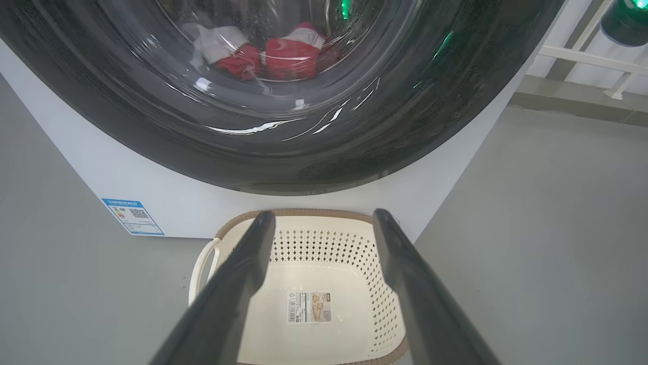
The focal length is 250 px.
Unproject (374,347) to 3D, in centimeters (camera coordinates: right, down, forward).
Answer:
(8.2, 24.5, 40.0)

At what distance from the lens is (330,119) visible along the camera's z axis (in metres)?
0.28

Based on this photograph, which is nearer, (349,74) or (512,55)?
(512,55)

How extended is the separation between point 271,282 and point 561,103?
1.56 m

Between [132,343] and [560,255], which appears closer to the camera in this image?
[132,343]

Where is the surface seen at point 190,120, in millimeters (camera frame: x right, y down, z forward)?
(-154, -89, 282)

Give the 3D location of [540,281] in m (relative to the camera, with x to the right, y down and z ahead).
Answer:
(0.496, 0.193, 0.549)

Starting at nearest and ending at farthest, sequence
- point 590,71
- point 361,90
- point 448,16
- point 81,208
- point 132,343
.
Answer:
point 448,16
point 361,90
point 132,343
point 81,208
point 590,71

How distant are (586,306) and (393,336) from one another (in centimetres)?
50.8

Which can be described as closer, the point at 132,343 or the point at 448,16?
the point at 448,16

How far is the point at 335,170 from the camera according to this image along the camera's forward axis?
0.31 metres

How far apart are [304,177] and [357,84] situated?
12.7cm

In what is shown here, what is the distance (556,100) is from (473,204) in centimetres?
96.9

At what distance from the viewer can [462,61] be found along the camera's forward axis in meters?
0.22

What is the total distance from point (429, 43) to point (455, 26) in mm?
24

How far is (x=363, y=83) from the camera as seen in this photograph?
0.930 ft

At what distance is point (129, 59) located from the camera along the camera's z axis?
0.25 metres

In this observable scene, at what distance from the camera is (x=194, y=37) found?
0.31m

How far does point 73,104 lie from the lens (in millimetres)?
250

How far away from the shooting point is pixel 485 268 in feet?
1.84

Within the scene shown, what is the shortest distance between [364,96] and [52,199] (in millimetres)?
776

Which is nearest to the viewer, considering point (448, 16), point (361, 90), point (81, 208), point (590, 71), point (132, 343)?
point (448, 16)

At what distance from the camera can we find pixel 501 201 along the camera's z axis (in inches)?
28.14
